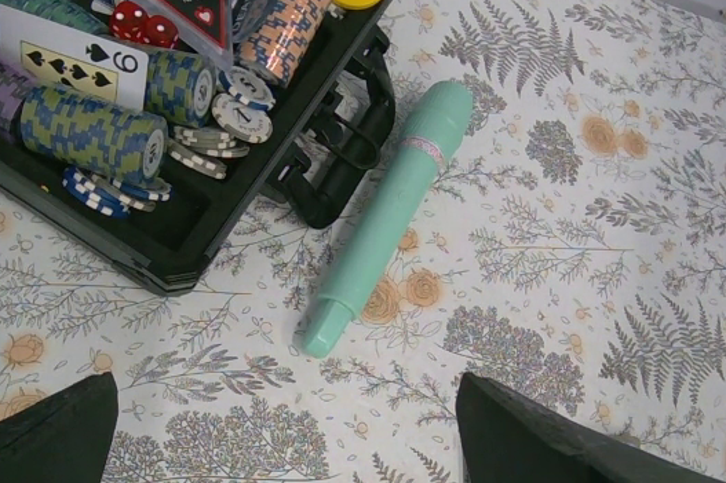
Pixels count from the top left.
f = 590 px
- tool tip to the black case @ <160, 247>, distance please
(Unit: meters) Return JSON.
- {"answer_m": 0.206}
